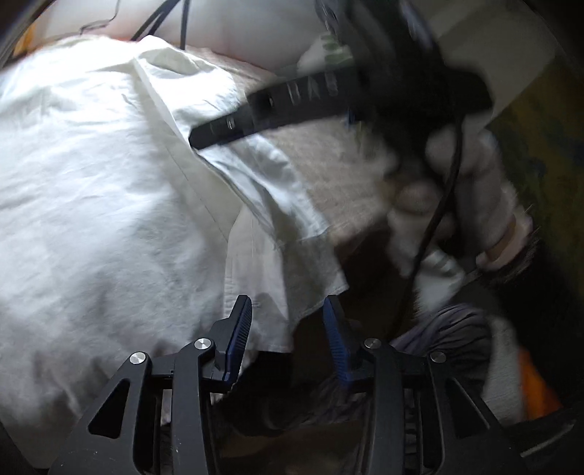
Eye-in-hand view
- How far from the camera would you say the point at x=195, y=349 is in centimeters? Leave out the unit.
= 7.1
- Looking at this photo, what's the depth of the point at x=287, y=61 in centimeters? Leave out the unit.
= 54.4
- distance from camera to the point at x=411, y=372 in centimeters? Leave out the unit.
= 5.9
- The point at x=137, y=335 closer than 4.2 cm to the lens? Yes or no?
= No
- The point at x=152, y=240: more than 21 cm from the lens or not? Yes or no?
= No
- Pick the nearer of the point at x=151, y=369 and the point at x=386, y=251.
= point at x=151, y=369
